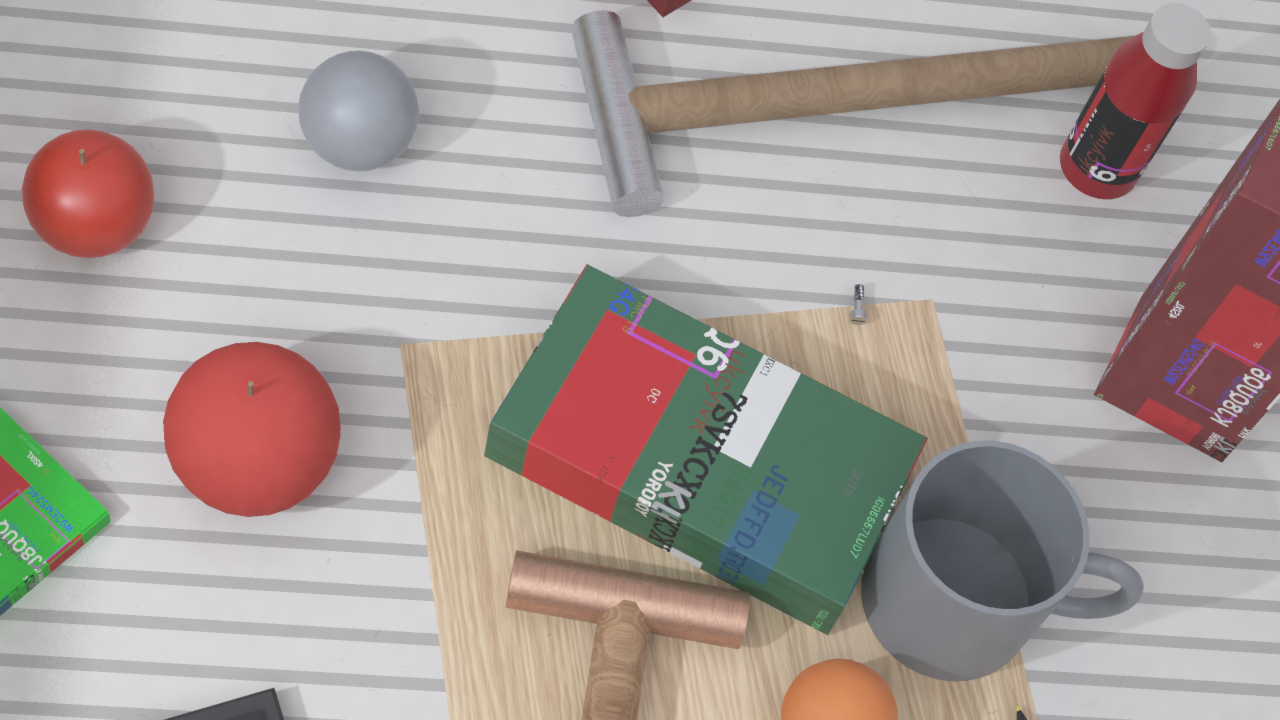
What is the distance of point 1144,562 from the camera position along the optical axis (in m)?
1.105

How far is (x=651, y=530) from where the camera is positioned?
1.061m

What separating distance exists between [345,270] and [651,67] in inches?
8.05

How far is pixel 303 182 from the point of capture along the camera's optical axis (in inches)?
44.77

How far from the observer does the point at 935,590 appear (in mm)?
990

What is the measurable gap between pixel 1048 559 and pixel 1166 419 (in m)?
0.122

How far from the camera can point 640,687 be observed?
1021mm

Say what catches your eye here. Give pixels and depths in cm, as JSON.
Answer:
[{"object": "hammer", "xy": [792, 94], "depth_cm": 117.3}, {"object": "bolt", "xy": [858, 310], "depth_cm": 113.6}]

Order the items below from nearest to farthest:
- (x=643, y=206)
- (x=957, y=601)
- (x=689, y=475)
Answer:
1. (x=957, y=601)
2. (x=689, y=475)
3. (x=643, y=206)

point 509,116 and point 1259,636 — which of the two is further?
point 509,116

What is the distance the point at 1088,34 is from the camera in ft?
4.090

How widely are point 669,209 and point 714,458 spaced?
163 millimetres

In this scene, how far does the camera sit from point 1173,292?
1043 mm

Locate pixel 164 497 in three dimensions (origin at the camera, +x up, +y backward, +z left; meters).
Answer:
(-0.064, -1.051, 0.222)

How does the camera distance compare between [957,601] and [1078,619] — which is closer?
[957,601]

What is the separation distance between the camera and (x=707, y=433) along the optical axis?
3.478 ft

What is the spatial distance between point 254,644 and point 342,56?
293mm

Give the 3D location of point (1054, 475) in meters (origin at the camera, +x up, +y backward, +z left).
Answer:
(-0.052, -1.019, -0.187)
